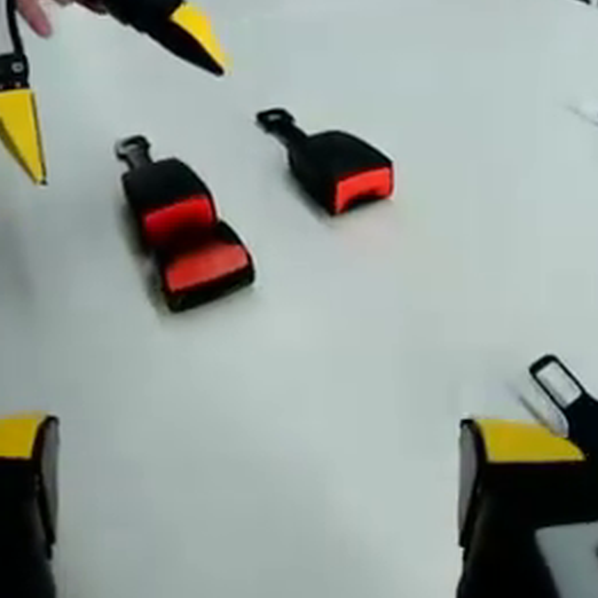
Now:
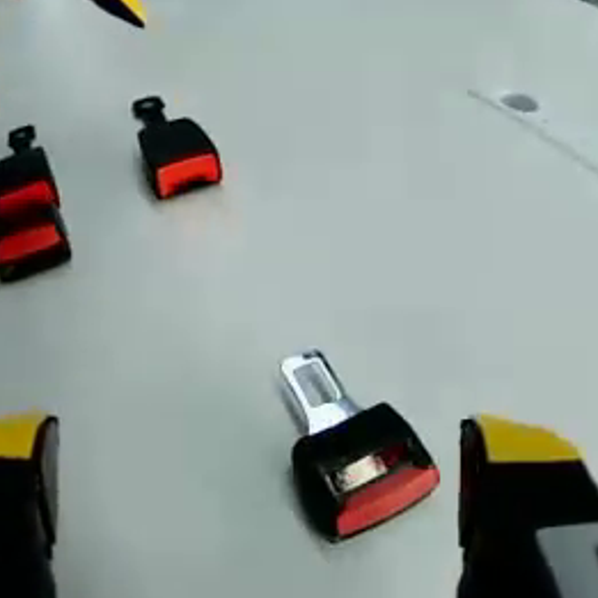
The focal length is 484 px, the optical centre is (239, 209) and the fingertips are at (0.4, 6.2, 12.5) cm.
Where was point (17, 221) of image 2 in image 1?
[174, 241]
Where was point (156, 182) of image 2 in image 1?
[330, 196]
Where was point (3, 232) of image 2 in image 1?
[167, 254]
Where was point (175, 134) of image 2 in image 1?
[337, 146]
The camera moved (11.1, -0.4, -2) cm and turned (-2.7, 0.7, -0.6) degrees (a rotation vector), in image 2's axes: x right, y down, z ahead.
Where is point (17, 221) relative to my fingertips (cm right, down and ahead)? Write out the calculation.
In image 1: (174, 241)
Lens distortion: too large to triangulate
Depth ≈ 29.0 cm
Right of the camera ≈ -14.4 cm
Down from the camera ≈ 0.7 cm
From the fingertips = (right, down, depth) - fingertips = (-14.4, 0.7, 29.0) - (0.4, 6.2, 12.5) = (-14.8, -5.5, 16.5) cm
Between the fingers? no
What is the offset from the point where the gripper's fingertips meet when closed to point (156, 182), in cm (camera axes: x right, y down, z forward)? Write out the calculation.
In image 1: (330, 196)
Lens distortion: small
Without the rotation = (330, 196) rotated by (2.7, -0.7, 0.6) degrees = (324, 174)
Shift in x = 324 - 156 = 168 px
Pixels from centre = 324 - 239 = 85 px
Depth = (focal length × move right - pixels from centre × move ahead) / shift = (484 × 11.1 - 85 × (-2)) / 168 = (5372.4 - (-170)) / 168 = 5542.4 / 168 = 33.0 cm
Right of the camera = (x - centre x) × depth / focal length = (156 - 239) × 33.0 / 484 = -5.7 cm
Down from the camera = (y - centre y) × depth / focal length = (182 - 209) × 33.0 / 484 = -1.8 cm
From the fingertips = (right, down, depth) - fingertips = (-5.7, -1.8, 33.0) - (0.4, 6.2, 12.5) = (-6.1, -8.0, 20.5) cm
Between the fingers? no
